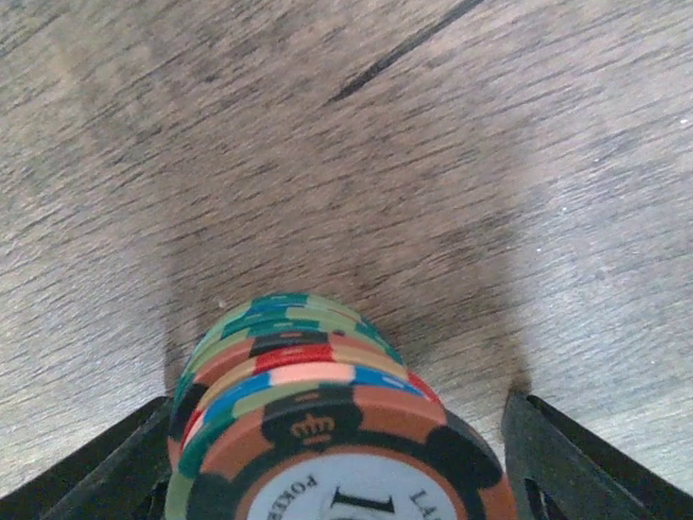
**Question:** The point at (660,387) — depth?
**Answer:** 9.3 cm.

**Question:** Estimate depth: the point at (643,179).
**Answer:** 7.8 cm.

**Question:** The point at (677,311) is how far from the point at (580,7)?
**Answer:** 5.6 cm.

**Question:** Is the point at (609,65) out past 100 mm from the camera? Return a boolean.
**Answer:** False

